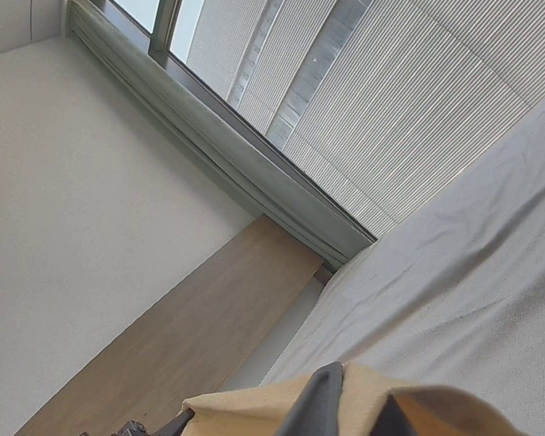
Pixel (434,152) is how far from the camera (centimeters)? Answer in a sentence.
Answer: Along the camera's viewing axis, pixel (434,152) is 100.1 centimeters out.
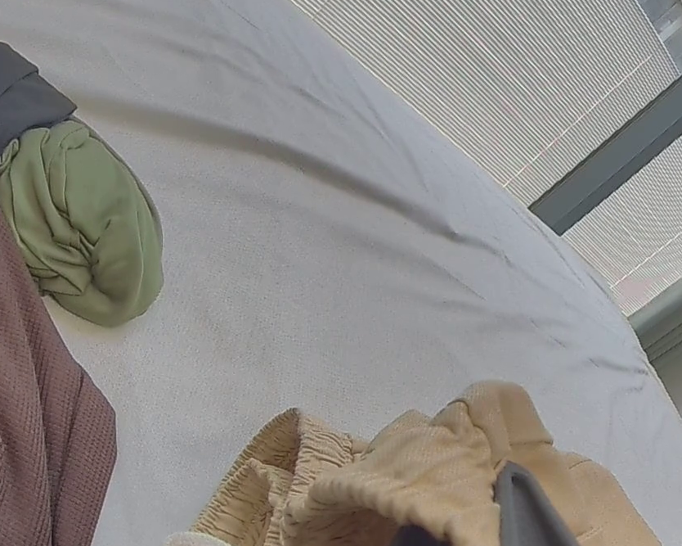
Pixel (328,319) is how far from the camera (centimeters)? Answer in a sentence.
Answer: Along the camera's viewing axis, pixel (328,319) is 37.3 centimeters out.
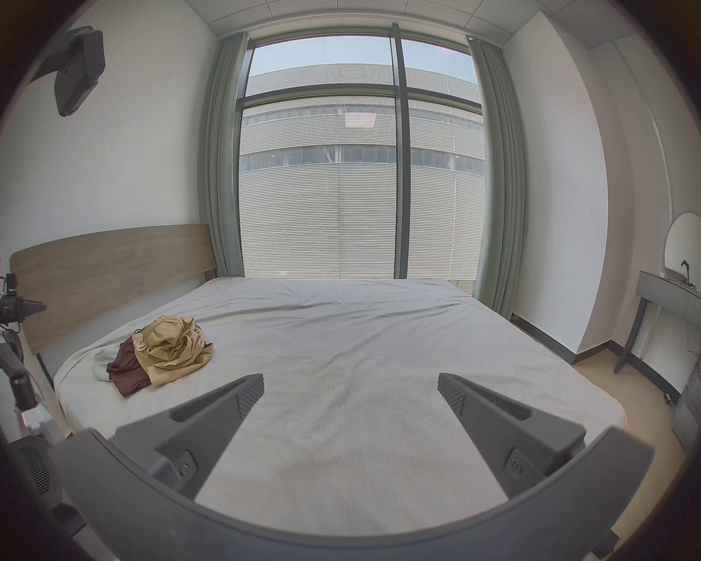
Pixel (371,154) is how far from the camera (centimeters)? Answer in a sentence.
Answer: Along the camera's viewing axis, pixel (371,154) is 139.2 centimeters out.
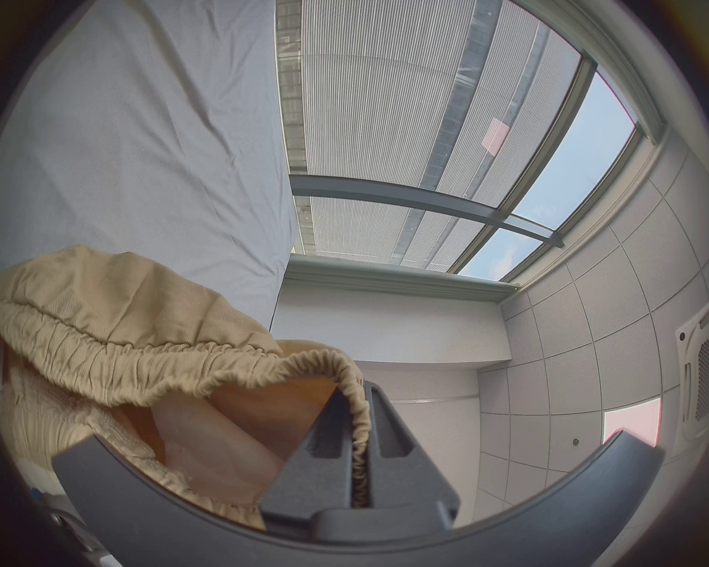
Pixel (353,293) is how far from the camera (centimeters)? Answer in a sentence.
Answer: Along the camera's viewing axis, pixel (353,293) is 213.7 centimeters out.
